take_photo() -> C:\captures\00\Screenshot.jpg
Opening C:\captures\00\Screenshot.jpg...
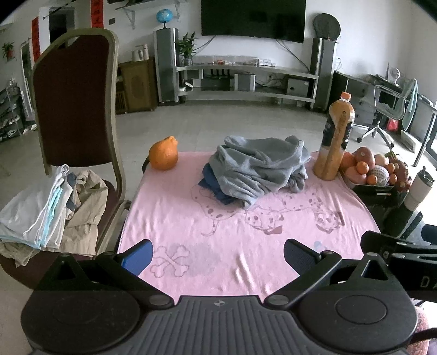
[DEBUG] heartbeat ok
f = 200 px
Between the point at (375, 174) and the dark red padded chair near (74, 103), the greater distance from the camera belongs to the point at (375, 174).
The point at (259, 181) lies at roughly 51 centimetres from the camera.
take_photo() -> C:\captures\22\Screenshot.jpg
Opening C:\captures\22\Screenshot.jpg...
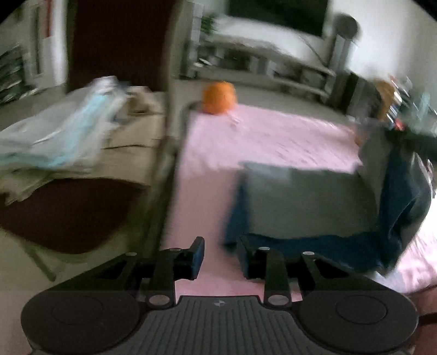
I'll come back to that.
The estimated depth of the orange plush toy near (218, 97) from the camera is 51 centimetres.
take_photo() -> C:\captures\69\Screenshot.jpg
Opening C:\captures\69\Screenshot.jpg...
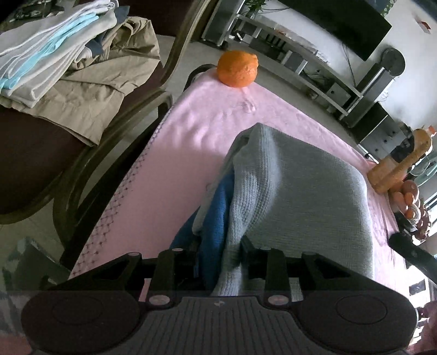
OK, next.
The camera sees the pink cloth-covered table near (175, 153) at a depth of 25 centimetres.
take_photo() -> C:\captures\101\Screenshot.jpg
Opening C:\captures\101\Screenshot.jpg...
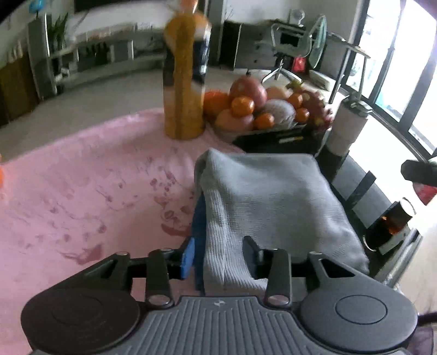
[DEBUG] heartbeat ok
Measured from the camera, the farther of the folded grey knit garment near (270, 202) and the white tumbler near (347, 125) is the white tumbler.
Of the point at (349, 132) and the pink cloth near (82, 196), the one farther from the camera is the point at (349, 132).
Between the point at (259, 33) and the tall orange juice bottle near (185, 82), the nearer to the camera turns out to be the tall orange juice bottle near (185, 82).
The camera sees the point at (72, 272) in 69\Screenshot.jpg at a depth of 13 centimetres.
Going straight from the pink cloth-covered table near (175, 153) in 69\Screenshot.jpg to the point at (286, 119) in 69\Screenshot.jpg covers 33 centimetres.
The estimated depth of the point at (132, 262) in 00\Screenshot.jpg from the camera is 10 centimetres.
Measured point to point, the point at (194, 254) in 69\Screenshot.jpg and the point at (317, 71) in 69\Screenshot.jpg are 252 centimetres apart.
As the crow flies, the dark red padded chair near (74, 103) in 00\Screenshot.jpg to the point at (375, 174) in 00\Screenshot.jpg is 97 centimetres.
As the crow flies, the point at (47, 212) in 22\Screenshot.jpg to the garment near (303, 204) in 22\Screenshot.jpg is 39 centimetres.
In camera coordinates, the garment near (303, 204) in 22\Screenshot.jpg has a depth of 32 centimetres.
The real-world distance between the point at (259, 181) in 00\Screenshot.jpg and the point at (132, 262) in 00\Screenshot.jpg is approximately 44 centimetres.
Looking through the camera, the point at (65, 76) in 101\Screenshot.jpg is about 135 centimetres away.
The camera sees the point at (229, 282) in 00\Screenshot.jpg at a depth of 37 centimetres.
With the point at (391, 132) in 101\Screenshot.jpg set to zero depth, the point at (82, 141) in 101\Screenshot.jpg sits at -128 centimetres.
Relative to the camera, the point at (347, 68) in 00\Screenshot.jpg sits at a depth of 188 centimetres.
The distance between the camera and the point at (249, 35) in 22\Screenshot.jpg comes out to 181 centimetres.
